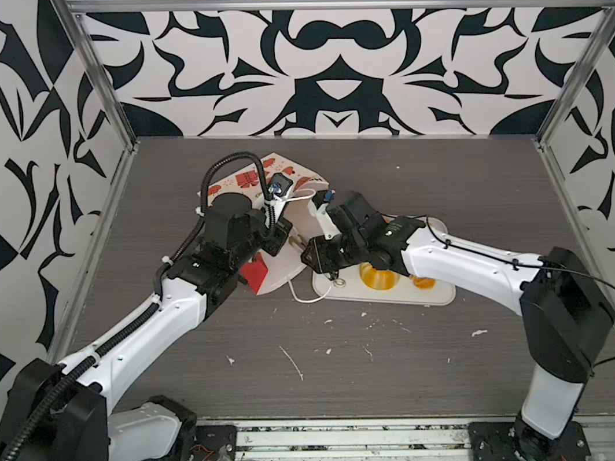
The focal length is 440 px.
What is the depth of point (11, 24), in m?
0.813
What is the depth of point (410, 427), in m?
0.781
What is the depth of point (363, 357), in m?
0.858
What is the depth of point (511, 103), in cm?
119.6
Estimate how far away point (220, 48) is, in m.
1.064
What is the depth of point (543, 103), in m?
1.191
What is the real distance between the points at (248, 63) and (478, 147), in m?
0.690
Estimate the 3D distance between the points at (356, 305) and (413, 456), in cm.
28.5
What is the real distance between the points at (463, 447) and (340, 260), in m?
0.389
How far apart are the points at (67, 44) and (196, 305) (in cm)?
77.4
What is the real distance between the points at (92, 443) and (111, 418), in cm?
11.6
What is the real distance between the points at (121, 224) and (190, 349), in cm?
38.8
